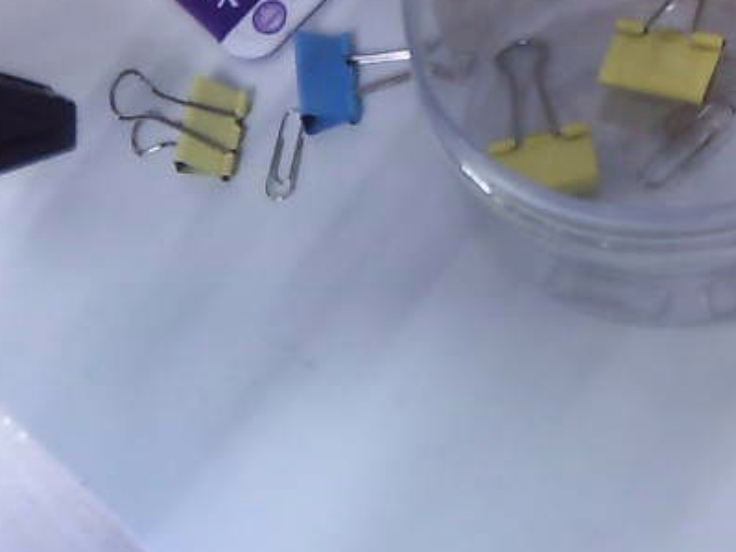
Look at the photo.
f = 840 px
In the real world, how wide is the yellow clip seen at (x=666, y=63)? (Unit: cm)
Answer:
1.6 cm
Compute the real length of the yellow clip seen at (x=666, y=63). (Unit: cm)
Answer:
2.5 cm
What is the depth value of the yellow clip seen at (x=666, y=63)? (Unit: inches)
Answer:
7.8 in
